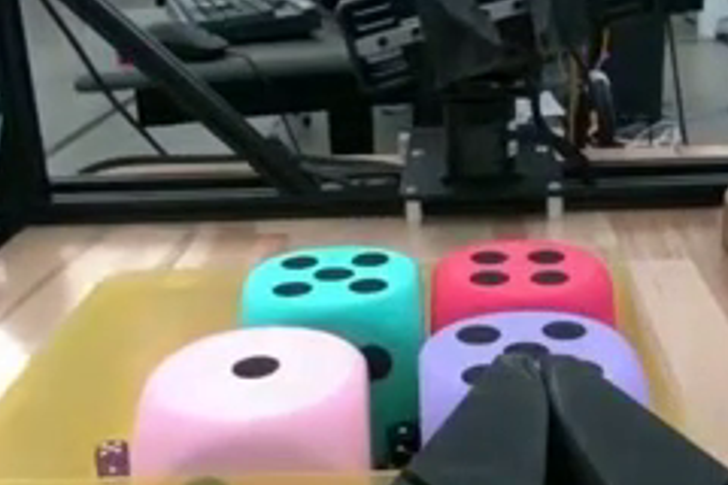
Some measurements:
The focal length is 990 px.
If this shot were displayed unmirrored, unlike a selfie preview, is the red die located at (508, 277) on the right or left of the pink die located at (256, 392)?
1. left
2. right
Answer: 2
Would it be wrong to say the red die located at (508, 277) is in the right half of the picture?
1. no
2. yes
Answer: 1
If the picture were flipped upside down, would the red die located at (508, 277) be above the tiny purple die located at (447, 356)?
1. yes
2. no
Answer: 2
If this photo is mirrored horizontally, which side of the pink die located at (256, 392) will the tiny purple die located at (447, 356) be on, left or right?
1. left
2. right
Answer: 1
